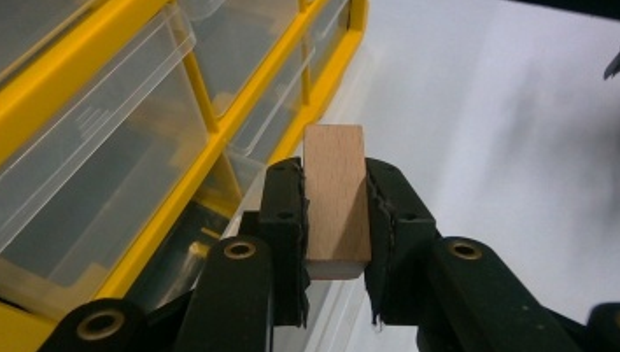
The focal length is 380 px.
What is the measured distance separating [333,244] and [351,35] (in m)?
0.362

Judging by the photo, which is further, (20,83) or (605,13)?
(605,13)

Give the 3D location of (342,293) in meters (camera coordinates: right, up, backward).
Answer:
(0.024, -0.087, -0.283)

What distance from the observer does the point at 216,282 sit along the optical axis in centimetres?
6.2

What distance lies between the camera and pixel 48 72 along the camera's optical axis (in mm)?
105

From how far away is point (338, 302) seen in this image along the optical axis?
0.916ft

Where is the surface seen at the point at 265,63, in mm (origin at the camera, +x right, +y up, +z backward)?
(-29, 73, -246)

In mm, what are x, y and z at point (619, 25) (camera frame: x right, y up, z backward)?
(347, 170, -441)

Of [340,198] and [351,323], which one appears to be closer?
[340,198]

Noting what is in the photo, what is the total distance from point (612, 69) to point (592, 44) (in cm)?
20.2

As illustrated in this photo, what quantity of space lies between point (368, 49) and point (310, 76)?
11.8 cm

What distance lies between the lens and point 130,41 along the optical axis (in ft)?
0.420

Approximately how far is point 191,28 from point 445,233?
0.806 ft

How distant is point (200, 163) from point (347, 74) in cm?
24.7

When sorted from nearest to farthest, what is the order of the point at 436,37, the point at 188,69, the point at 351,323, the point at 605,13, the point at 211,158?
the point at 188,69, the point at 211,158, the point at 351,323, the point at 436,37, the point at 605,13

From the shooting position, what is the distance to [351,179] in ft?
0.312

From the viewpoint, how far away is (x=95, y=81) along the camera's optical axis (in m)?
0.119

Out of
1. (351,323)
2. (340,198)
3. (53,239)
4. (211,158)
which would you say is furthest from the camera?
(351,323)

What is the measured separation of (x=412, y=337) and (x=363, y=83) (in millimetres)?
249

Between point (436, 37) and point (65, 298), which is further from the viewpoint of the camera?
point (436, 37)

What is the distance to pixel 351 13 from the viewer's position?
1.305ft

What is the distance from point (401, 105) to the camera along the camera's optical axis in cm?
38.3

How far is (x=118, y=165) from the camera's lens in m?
0.151
